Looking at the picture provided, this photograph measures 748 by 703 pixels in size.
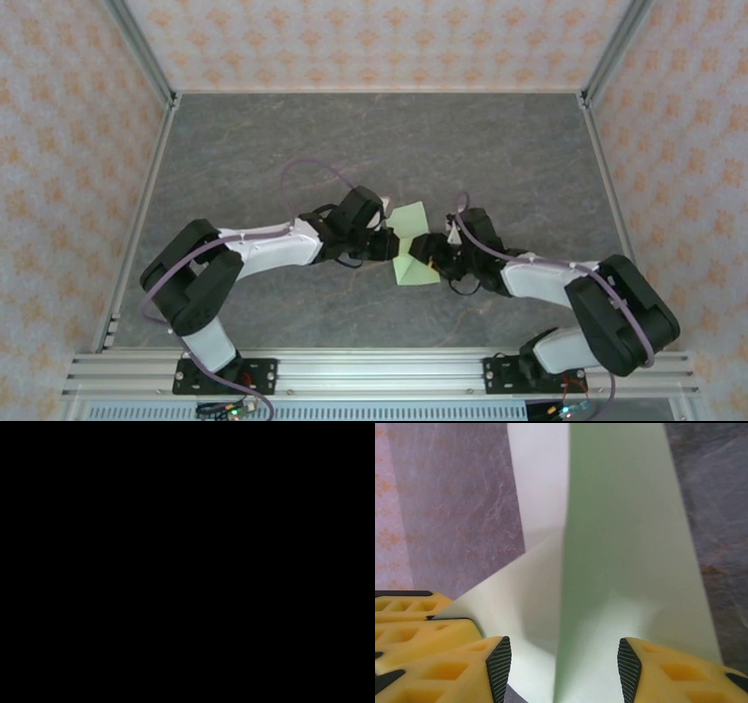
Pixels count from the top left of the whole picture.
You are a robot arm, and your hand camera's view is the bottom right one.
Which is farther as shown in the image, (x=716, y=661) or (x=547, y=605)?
(x=547, y=605)

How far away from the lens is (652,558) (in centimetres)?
9.0

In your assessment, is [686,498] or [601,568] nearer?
[686,498]

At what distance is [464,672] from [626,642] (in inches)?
2.14

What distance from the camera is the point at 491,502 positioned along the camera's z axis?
0.19 metres

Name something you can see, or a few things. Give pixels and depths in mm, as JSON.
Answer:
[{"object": "paper", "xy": [619, 540], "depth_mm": 100}]

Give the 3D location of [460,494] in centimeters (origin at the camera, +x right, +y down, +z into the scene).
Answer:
(-11.0, -7.1, 24.0)

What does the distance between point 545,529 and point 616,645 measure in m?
0.08

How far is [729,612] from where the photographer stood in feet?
0.24

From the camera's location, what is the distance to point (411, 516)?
468 mm

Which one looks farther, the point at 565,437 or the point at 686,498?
the point at 565,437

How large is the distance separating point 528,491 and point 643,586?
0.308ft

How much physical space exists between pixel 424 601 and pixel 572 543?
0.282ft

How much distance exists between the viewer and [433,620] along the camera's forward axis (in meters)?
0.11

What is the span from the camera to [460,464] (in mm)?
230

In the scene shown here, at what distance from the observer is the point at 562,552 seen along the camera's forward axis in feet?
0.43

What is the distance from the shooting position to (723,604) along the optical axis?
2.92 inches

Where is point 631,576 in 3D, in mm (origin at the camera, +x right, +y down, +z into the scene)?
(29, 7, 99)
